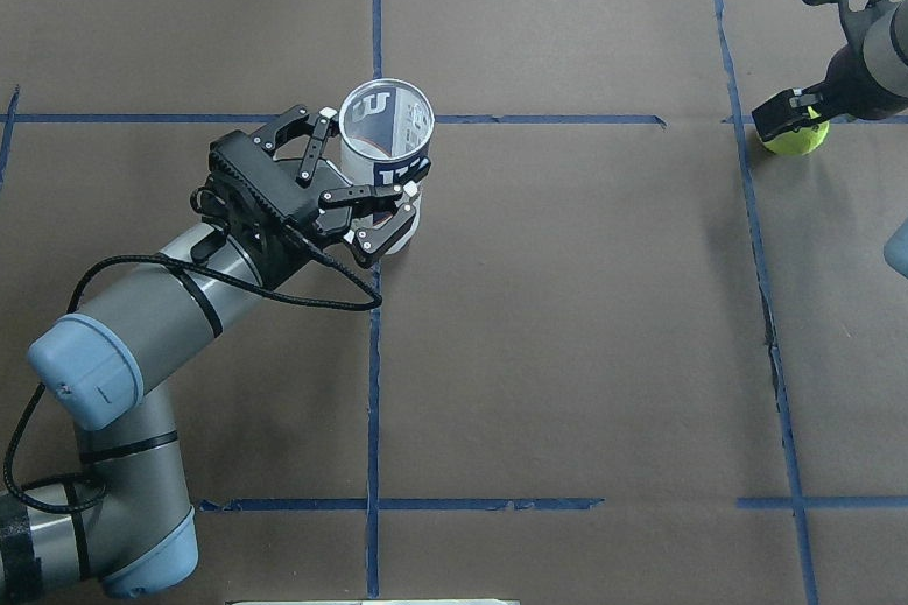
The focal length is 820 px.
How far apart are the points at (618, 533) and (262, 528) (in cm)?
32.7
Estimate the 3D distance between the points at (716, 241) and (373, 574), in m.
0.477
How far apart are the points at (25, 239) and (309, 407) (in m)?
0.347
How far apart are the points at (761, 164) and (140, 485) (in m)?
0.697
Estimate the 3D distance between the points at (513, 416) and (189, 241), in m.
0.379
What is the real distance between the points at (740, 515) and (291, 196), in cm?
53.1
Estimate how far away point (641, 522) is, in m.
0.753
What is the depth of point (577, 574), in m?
0.737
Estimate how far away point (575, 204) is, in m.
0.865
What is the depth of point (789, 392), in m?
0.792
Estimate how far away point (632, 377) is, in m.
0.798
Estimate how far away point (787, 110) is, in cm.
74.3
